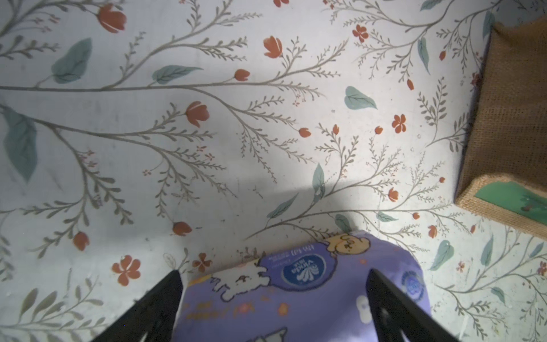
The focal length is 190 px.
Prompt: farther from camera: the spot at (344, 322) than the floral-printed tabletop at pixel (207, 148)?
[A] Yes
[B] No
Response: B

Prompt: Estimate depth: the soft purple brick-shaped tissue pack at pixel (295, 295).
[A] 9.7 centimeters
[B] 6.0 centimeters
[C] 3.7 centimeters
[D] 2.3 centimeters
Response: A

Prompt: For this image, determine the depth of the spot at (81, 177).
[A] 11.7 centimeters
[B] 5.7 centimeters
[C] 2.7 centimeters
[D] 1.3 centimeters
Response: A

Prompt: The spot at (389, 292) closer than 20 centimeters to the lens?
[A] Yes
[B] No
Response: A

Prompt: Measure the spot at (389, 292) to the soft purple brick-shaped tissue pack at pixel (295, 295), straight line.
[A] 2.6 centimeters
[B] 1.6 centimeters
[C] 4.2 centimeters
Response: C

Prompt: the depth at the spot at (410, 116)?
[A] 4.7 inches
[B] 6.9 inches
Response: B

